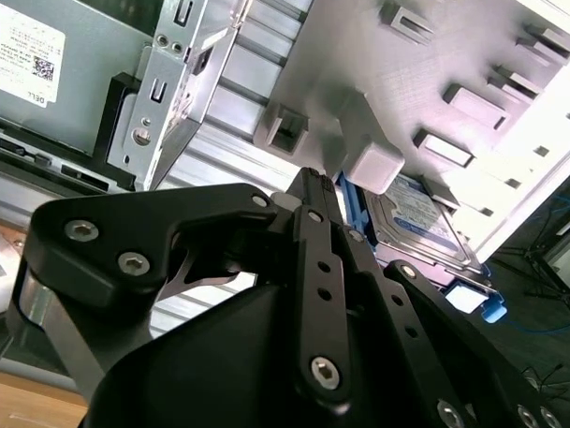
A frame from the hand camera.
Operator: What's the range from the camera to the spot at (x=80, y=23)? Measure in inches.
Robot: approx. 6.9 in
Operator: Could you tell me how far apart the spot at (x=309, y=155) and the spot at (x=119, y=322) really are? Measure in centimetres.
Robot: approx. 31.5 cm
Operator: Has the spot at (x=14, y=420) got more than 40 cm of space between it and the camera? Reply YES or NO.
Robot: YES
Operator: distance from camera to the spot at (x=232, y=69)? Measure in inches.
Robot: approx. 13.2 in
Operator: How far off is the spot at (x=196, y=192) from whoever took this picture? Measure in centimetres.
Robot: approx. 10.5 cm
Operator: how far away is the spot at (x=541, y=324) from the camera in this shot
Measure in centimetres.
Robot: approx. 161.2 cm
